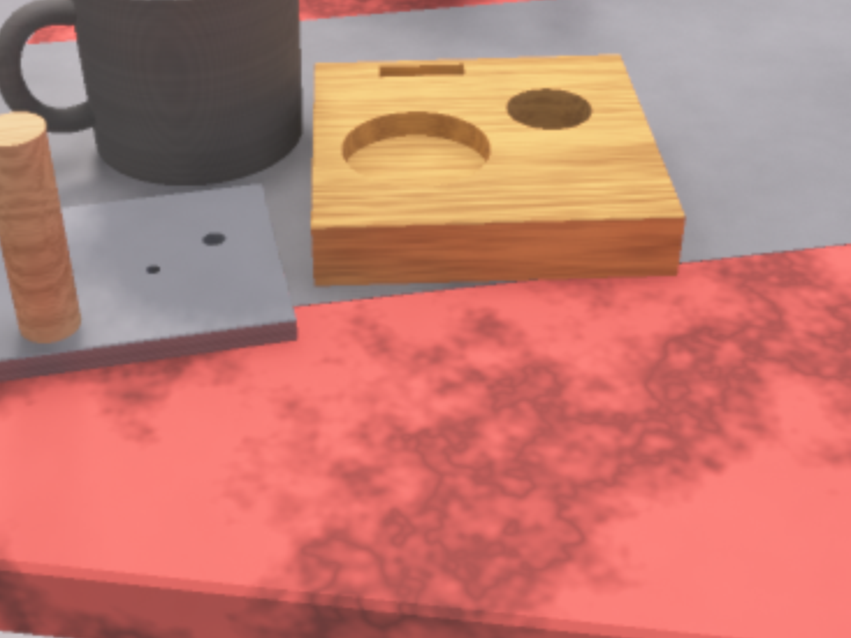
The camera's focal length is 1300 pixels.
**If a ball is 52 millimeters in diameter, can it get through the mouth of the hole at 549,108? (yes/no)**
No.

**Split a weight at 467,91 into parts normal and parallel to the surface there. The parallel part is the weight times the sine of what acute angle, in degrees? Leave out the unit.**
0

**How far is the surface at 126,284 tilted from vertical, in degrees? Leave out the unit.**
90

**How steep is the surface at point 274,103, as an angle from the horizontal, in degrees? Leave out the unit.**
89

